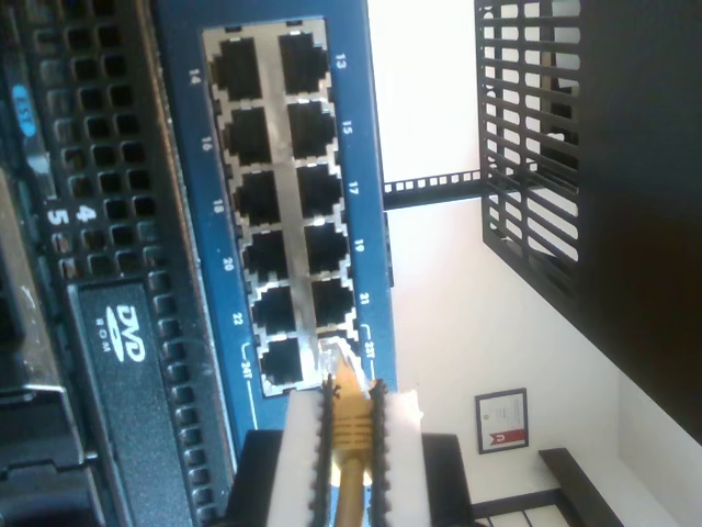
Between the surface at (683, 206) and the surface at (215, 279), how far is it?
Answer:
Approx. 22.9 cm.
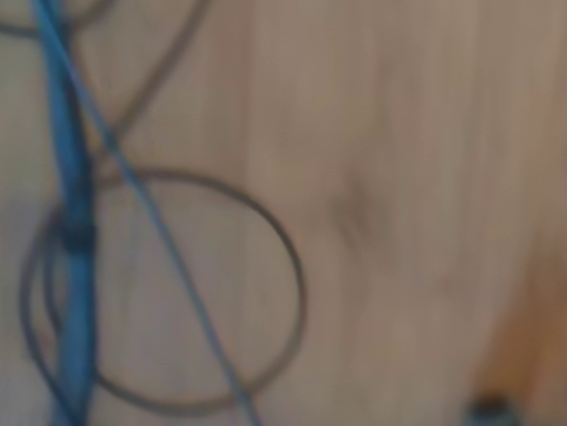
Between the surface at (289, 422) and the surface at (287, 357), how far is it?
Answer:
Approx. 2.1 cm.
